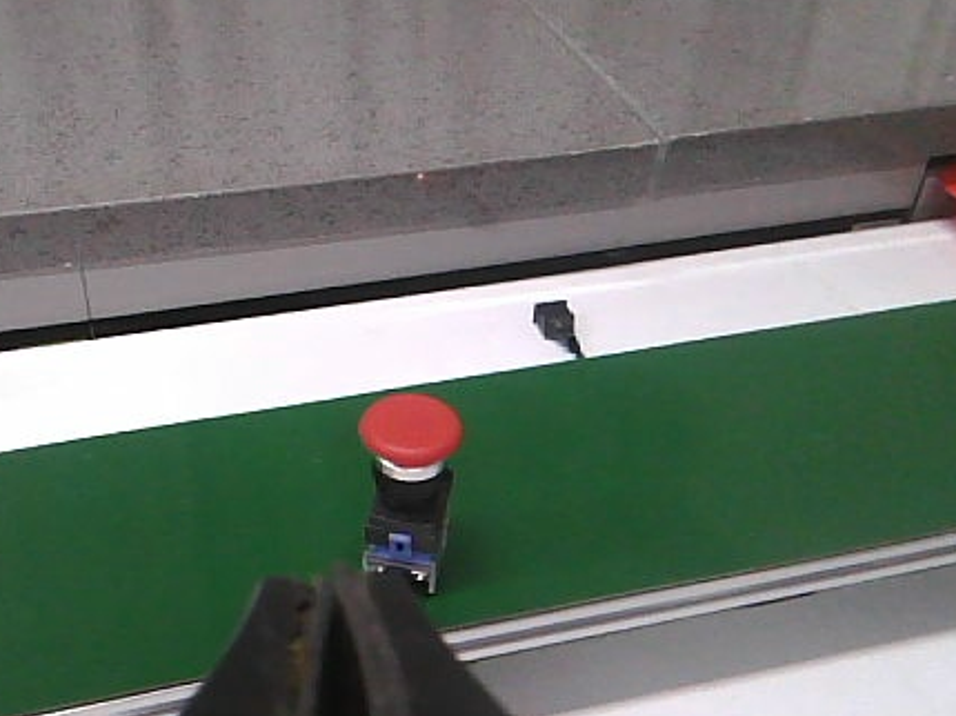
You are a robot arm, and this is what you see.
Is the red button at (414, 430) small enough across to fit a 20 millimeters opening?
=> No
